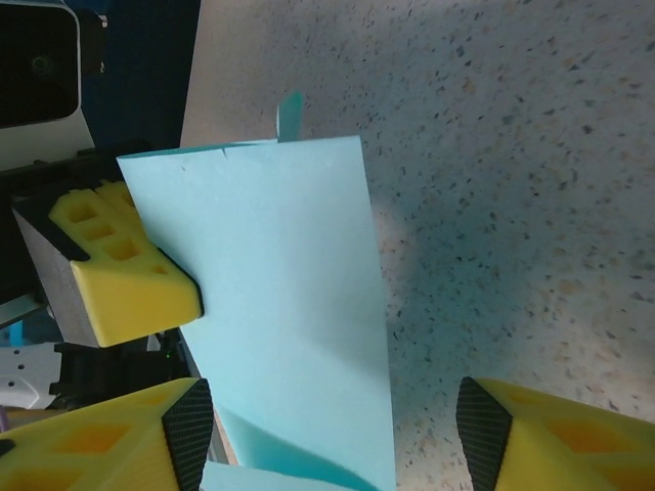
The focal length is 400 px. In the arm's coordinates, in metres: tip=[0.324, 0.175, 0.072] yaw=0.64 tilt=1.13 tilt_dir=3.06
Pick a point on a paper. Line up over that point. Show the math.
Paper: at (267, 222)
Spot straight below the gripper: (382, 392)
Error right in the picture: about -0.008 m
Error up in the picture: about 0.042 m
Picture right, in the arm's axes = (cos(yaw), sin(yaw)) = (cos(0.64), sin(0.64)) = (0.802, 0.597)
Picture up, in the arm's axes = (-sin(yaw), cos(yaw)) = (-0.597, 0.802)
Move = error right * picture right + error up * picture up = -0.008 * (0.802, 0.597) + 0.042 * (-0.597, 0.802) = (-0.031, 0.029) m
New position = tip + move = (0.324, 0.175) + (-0.031, 0.029) = (0.293, 0.204) m
Distance to move = sqrt((-0.031)^2 + 0.029^2) = 0.042 m
Lined up before the move (within 0.02 m)? 0.042 >= 0.02, so no
